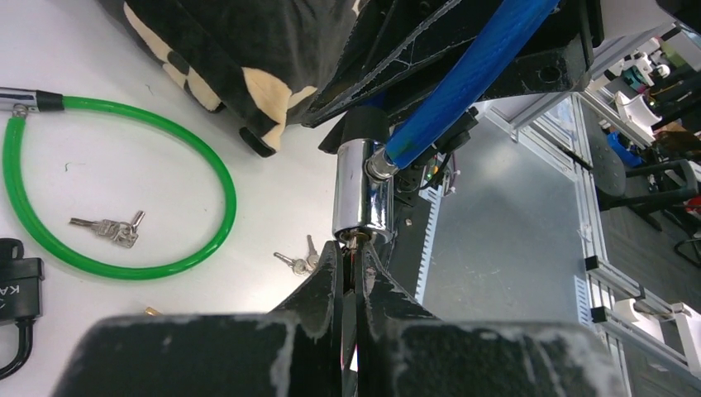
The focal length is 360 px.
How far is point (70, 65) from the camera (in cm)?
40.3
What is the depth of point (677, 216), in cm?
304.8
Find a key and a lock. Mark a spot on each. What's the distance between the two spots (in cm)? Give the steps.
Key: at (298, 264), depth ≈ 42.9 cm
Lock: at (21, 269), depth ≈ 28.7 cm
Difference across the image ≈ 20.3 cm
Depth difference = 42.9 − 28.7 = 14.2 cm
Straight-line distance = √(difference across the image² + depth difference²) = √(20.3² + 14.2²) = 24.8 cm
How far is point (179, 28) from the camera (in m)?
0.365
